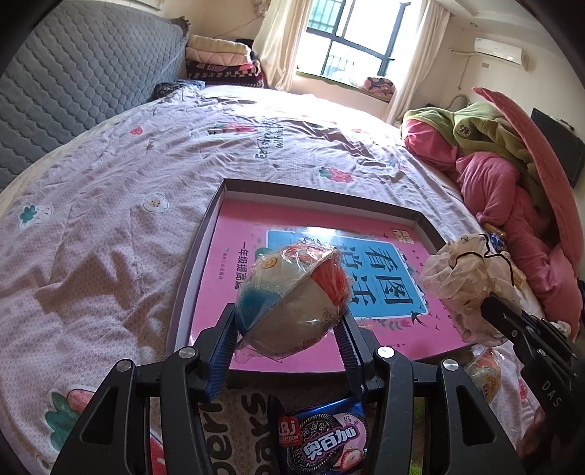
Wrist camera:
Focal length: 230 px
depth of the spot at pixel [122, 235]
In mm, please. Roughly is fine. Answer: 187 mm
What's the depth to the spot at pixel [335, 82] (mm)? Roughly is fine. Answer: 2144 mm
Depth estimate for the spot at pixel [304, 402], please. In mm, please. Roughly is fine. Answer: 129 mm
